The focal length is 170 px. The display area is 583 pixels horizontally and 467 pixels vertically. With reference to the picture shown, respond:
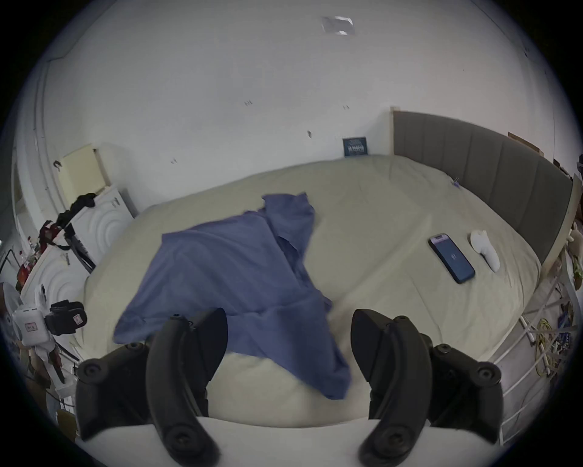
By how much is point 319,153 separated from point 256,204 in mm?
673

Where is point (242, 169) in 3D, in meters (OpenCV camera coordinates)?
(-0.335, -0.438, 1.099)

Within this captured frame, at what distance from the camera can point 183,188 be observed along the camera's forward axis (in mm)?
1123

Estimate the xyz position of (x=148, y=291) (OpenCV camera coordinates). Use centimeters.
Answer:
(-42.8, 17.2, 38.1)

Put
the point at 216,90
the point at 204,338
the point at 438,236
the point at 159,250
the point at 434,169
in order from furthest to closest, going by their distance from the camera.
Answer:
1. the point at 216,90
2. the point at 434,169
3. the point at 159,250
4. the point at 438,236
5. the point at 204,338

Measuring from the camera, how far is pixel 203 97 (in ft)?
2.54

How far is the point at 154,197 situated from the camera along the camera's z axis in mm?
1132

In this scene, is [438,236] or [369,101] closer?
[438,236]

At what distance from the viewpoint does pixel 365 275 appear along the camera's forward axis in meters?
0.33

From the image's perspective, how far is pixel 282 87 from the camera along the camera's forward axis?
0.80 m

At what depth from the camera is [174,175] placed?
3.463 ft

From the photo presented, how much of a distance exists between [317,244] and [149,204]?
1524 mm

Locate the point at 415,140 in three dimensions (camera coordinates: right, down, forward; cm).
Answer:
(69.7, -52.2, 71.3)

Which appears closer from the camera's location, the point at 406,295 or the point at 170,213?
the point at 406,295

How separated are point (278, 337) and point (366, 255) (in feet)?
0.85

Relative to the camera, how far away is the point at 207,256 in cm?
44.9

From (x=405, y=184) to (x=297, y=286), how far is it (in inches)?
23.69

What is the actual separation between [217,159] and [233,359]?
1.15 metres

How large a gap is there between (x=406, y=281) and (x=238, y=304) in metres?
0.35

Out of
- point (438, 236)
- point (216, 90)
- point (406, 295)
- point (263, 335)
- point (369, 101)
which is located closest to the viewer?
point (263, 335)

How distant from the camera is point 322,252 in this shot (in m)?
0.41

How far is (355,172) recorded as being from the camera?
0.77m
